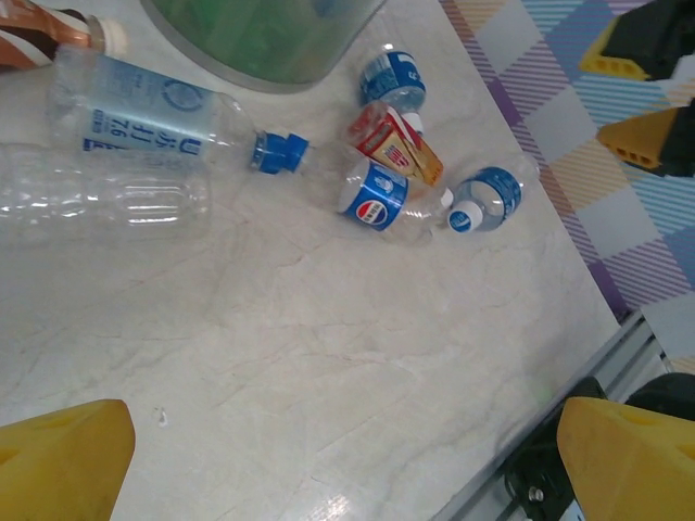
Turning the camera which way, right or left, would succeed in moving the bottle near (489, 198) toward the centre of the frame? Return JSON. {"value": "right"}
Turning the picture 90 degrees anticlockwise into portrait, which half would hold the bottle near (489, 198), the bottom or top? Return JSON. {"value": "top"}
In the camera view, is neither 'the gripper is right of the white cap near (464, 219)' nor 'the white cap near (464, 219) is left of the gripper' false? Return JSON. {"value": "no"}
